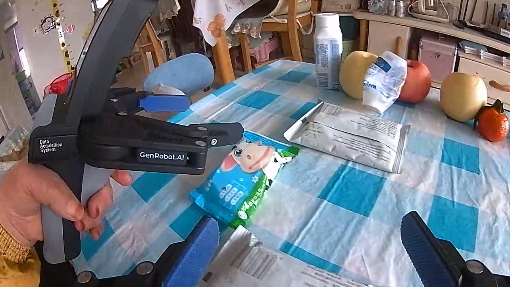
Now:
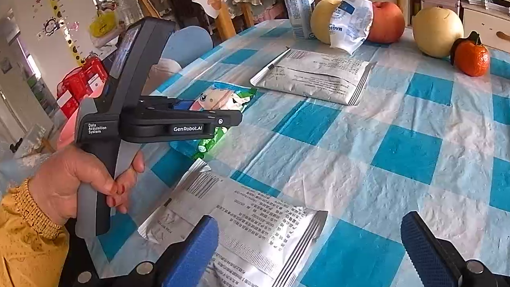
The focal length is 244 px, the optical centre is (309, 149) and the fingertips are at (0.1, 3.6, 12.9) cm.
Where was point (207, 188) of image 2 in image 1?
[265, 267]
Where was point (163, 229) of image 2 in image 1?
out of view
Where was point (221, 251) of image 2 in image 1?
out of view
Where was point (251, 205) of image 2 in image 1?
out of view
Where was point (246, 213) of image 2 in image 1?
out of view
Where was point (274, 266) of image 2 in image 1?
out of view
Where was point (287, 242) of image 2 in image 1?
out of view
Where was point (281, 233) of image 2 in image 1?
out of view
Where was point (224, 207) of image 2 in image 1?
out of view
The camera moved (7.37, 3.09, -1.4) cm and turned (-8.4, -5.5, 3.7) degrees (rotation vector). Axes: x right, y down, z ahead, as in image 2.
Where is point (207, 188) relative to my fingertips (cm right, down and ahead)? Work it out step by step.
In image 1: (265, 267)
Lens distortion: noticeable, but triangulation still works here
Corrected for the turn = (265, 267) rotated by (8.4, 5.5, -3.7) degrees = (297, 226)
Parallax in x = 297 − 207 = 90 px
Pixels from centre = 297 − 309 = -12 px
Depth = (focal length × move right − pixels from centre × move ahead) / parallax = (244 × 7.37 − (-12) × (-1.4)) / 90 = (1798.28 − 16.8) / 90 = 1781.48 / 90 = 19.8 cm
Right of the camera ≈ -8.9 cm
Down from the camera ≈ 3.4 cm
Offset = (right, down, depth) − fingertips = (-8.9, 3.4, 19.8) − (0.1, 3.6, 12.9) = (-9.0, -0.2, 6.9) cm
Is that point where the fingertips would close? no
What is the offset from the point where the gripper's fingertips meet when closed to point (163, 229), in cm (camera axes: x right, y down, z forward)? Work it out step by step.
In image 1: out of view, so can't triangulate
Estimated depth ≈ 16.6 cm
Right of the camera ≈ -11.9 cm
Down from the camera ≈ 6.5 cm
Offset = (right, down, depth) − fingertips = (-11.9, 6.5, 16.6) − (0.1, 3.6, 12.9) = (-12.0, 2.9, 3.7) cm
Is that point where the fingertips would close? no
